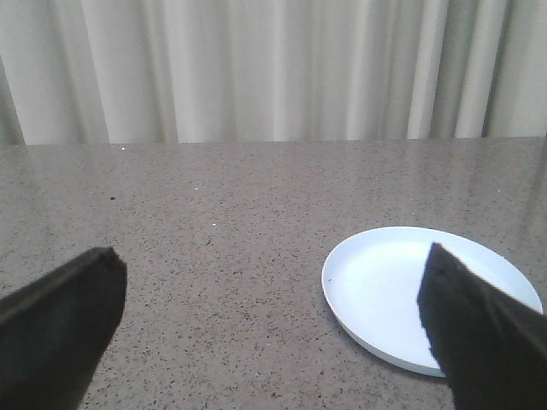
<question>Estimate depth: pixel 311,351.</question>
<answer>34.0 centimeters.</answer>
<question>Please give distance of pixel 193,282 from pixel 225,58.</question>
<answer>42.9 centimeters.</answer>
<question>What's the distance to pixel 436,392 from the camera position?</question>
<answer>30.4 centimeters.</answer>
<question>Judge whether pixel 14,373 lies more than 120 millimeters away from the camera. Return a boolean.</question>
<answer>False</answer>
